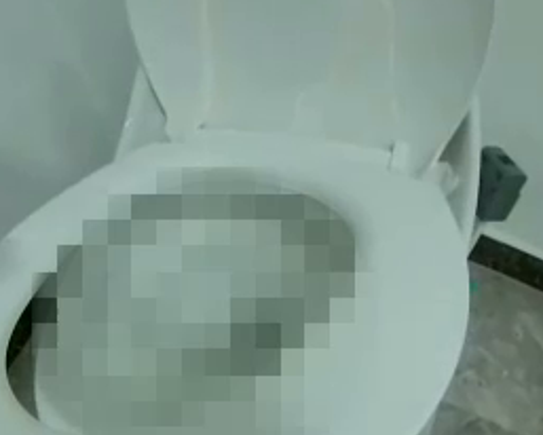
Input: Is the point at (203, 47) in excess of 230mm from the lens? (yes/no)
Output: yes
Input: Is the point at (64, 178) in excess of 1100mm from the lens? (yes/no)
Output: no
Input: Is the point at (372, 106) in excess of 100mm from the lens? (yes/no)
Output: yes
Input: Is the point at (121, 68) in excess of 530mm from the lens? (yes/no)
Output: yes
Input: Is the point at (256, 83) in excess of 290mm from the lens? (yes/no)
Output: yes
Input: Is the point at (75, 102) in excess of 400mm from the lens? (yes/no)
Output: yes
